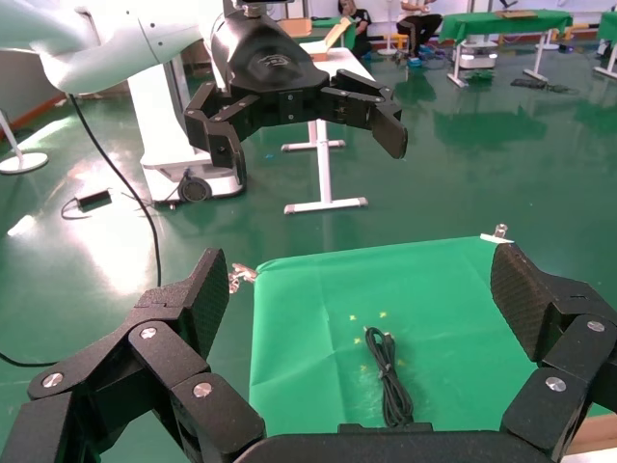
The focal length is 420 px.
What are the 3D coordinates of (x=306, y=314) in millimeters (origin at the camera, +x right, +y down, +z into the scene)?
(-4, 162, 819)

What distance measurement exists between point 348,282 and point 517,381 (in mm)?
374

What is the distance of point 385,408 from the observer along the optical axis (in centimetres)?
62.8

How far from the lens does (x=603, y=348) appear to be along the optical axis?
0.088 meters

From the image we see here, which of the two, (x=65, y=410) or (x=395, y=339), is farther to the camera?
(x=395, y=339)

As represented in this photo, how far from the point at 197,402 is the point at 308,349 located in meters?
0.689

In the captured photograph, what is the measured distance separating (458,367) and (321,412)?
0.795ft

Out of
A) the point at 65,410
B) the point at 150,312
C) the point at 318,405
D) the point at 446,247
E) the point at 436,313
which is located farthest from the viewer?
the point at 446,247

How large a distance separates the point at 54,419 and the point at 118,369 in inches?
0.76

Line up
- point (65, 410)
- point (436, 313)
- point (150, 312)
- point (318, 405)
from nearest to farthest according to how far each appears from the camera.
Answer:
1. point (65, 410)
2. point (150, 312)
3. point (318, 405)
4. point (436, 313)

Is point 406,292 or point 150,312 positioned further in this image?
point 406,292

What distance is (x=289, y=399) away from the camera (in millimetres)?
661

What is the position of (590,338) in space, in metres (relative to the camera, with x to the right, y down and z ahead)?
(0.064, 0.024, 0.091)

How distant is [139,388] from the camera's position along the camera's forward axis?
9.9 cm

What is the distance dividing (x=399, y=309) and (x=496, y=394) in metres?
0.237

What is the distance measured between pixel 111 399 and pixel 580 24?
5066 mm

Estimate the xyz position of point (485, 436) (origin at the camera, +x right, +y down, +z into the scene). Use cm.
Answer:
(2.9, 3.4, 6.6)

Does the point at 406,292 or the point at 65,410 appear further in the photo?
the point at 406,292

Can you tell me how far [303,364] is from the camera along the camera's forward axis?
0.719m

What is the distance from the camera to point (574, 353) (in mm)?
87

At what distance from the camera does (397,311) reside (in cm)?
81.5

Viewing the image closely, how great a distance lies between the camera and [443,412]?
62.2 cm

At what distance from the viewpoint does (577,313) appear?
0.334 ft
